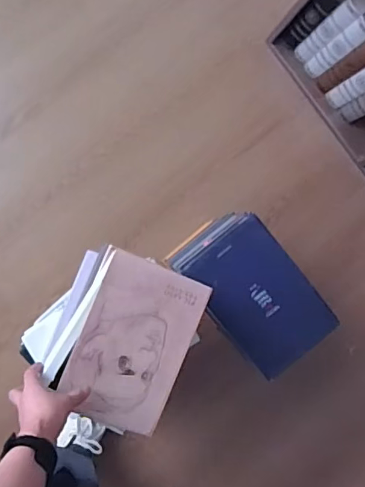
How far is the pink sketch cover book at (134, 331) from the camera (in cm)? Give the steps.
Edges: (164, 267), (98, 422)
True size ≈ 24.5 cm
Size in the image = sqrt((164 - 98)^2 + (422 - 267)^2) = 168 px
Focal length ≈ 480 px
Distance from the camera = focal length * true size / size in the image = 480 * 24.5 / 168 = 70.0 cm
